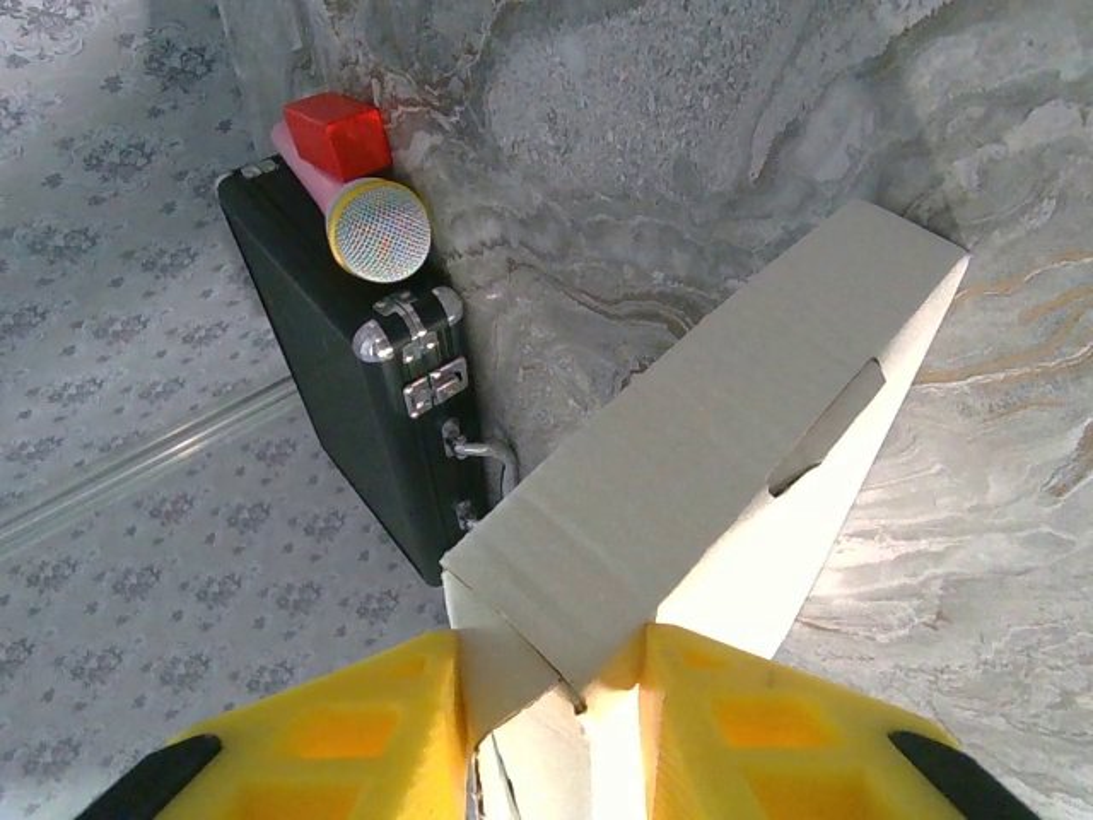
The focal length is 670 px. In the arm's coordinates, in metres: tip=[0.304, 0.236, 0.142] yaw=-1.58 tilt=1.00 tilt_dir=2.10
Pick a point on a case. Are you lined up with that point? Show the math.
Case: pixel (350, 393)
Spot straight below the gripper: (670, 574)
Gap right in the image ≈ -0.263 m
Gap up in the image ≈ -0.214 m, after correcting for the viewing angle (in raw pixels, the point is above the landing spot)
Image right, in the arm's axes = (cos(yaw), sin(yaw)) = (cos(-1.58), sin(-1.58)) = (-0.009, -1.000)
Image up, in the arm's axes = (-sin(yaw), cos(yaw)) = (1.000, -0.009)
Move = gap right · image right + gap up · image up = -0.263 · (-0.009, -1.000) + (-0.214) · (1.000, -0.009) = (-0.212, 0.265) m
New position = tip + move = (0.304, 0.236) + (-0.212, 0.265) = (0.092, 0.501) m
Distance to move = √((-0.212)² + 0.265²) = 0.339 m
Lined up (within 0.02 m)? 0.339 ≥ 0.02, so no
